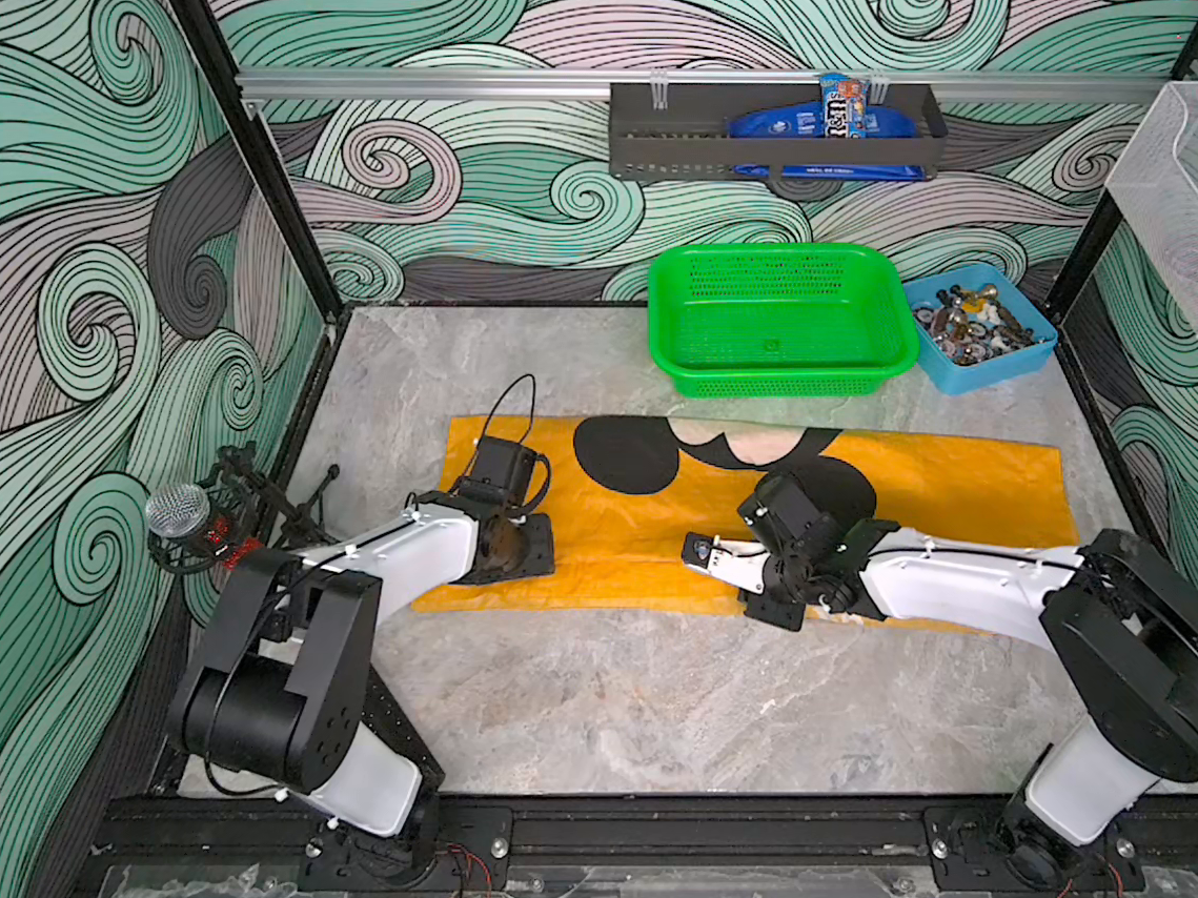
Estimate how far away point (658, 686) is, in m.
0.855
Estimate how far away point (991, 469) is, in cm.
103.2
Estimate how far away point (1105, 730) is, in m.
0.488
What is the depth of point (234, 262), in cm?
100.6
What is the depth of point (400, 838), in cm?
63.0
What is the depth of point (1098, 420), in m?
1.160
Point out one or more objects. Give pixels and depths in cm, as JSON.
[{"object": "blue bin of small parts", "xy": [976, 327], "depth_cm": 119.9}, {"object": "blue snack packet", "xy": [845, 108], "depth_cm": 91.5}]
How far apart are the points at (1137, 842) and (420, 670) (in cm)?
75.8
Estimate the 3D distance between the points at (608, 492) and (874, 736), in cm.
41.5
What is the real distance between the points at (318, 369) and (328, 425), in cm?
16.1
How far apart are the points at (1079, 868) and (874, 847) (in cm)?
19.4
